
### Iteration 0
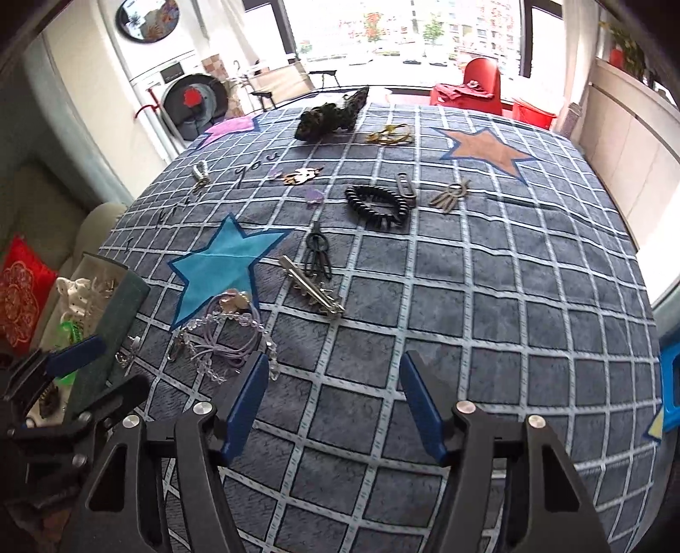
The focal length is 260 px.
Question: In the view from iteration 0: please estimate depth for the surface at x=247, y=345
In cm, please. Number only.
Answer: 17.1

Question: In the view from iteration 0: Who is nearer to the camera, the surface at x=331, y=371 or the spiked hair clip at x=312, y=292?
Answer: surface at x=331, y=371


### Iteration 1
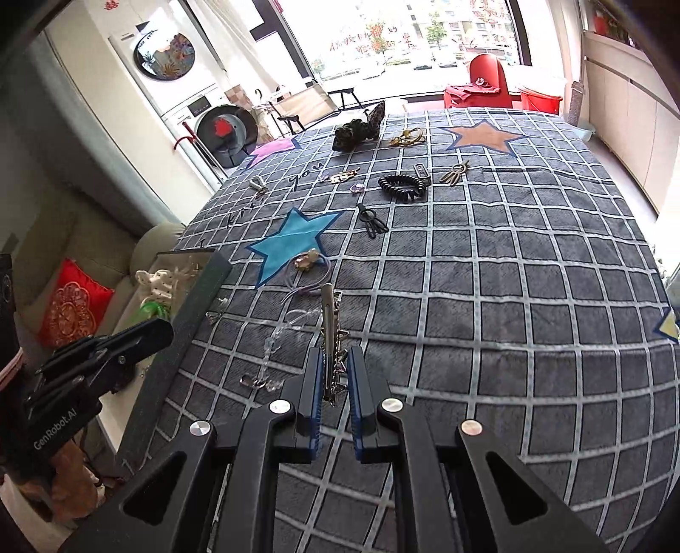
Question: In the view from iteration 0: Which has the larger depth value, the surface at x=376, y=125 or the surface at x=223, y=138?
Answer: surface at x=223, y=138

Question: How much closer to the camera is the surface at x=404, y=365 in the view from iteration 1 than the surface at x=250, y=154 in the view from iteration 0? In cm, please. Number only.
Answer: 15.8

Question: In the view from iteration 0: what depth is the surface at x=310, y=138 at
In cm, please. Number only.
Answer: 31.6

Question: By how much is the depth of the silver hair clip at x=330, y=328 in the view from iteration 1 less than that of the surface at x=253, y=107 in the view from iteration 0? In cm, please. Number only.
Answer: 145.9

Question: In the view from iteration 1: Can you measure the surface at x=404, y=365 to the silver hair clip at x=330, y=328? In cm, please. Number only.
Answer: 7.3

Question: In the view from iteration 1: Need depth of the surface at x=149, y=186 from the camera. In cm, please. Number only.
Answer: 87.3

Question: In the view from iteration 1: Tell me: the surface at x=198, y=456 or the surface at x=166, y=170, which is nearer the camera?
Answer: surface at x=198, y=456

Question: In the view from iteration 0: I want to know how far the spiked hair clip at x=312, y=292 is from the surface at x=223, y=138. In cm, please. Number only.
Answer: 44.1

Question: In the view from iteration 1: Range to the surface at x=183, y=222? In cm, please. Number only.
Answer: 107.7

